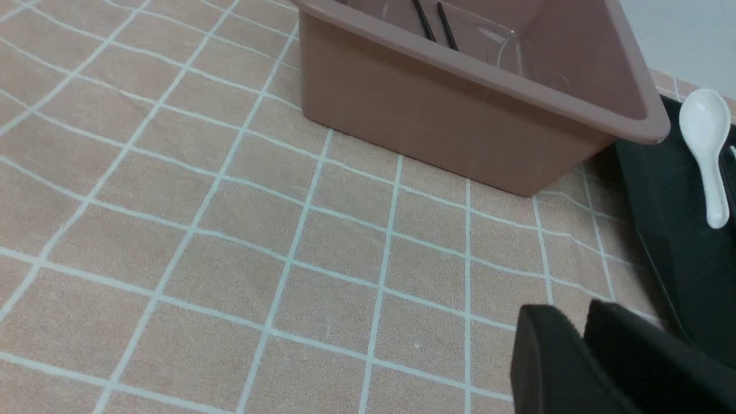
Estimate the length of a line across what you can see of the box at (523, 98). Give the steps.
Actual size: about 20.4 cm
Edge pixels: (301, 98), (659, 98)
Size in the image = 659 - 301 = 358 px
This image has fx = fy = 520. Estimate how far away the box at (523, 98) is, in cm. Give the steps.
Distance = focal length * actual size / size in the image = 520 * 20.4 / 358 = 29.6 cm
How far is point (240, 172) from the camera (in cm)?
27.3
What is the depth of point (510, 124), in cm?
28.2
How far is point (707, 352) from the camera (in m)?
0.290
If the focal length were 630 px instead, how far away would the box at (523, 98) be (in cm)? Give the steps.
Distance = focal length * actual size / size in the image = 630 * 20.4 / 358 = 35.9 cm
